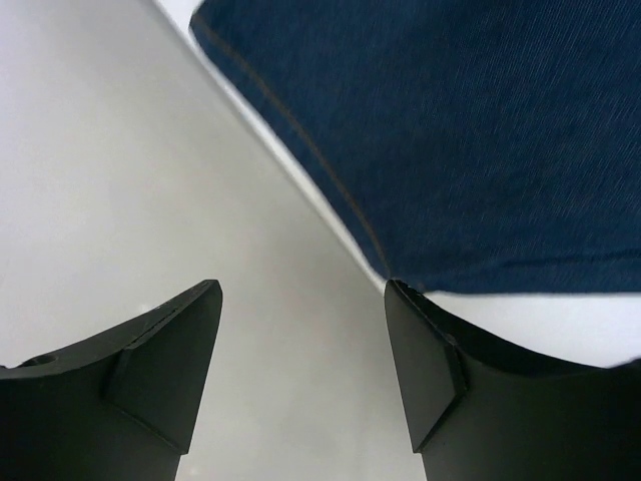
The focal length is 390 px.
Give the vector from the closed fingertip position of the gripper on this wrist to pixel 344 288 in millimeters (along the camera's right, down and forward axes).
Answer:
(29, 17, 161)

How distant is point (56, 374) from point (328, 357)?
25.2cm

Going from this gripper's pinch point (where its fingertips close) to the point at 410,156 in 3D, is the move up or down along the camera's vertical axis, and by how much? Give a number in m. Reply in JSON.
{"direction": "up", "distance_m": 0.055}

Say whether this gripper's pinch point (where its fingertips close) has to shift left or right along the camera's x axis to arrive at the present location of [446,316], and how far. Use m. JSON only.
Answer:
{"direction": "right", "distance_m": 0.040}

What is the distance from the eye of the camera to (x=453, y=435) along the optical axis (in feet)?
0.255

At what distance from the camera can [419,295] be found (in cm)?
12.2

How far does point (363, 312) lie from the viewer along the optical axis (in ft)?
1.044

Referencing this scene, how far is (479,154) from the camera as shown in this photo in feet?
0.489

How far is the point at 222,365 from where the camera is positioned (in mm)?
249

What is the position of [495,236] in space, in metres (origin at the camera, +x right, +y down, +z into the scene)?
(0.080, -0.004, 0.170)

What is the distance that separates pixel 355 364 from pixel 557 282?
17.7 centimetres

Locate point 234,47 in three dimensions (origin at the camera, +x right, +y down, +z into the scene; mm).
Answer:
(-37, -94, 184)

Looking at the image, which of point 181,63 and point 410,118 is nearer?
point 410,118

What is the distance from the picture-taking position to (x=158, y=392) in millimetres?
93

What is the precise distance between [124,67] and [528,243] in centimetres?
25.1

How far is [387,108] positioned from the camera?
157 millimetres

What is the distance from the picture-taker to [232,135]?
0.903ft

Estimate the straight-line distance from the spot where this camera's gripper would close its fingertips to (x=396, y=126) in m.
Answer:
0.077

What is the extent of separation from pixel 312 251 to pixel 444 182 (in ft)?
0.482

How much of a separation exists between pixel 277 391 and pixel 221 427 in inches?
1.74

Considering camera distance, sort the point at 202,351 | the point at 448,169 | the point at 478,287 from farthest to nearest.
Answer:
the point at 478,287 > the point at 448,169 > the point at 202,351

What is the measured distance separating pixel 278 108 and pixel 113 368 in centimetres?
15.3

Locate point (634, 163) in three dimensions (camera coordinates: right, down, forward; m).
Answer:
(0.103, -0.026, 0.124)

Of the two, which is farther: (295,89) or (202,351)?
(295,89)

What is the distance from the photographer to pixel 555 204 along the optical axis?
14.5 centimetres

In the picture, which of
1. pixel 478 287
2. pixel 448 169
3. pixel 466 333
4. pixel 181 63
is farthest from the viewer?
pixel 181 63

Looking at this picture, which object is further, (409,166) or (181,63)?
(181,63)
